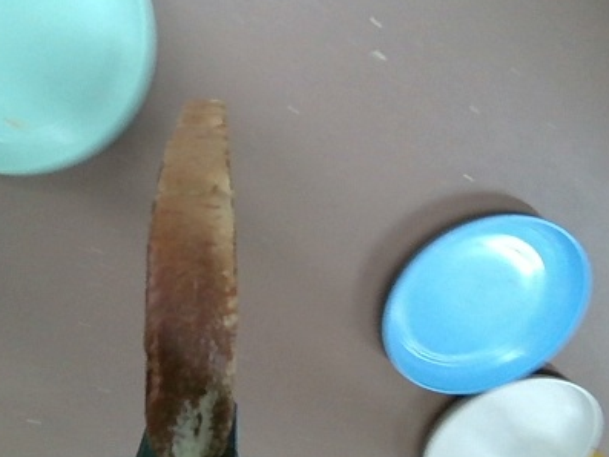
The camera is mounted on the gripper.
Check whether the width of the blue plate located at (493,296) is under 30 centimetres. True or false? True.
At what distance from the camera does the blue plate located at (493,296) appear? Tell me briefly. Approximately 56.5 centimetres.
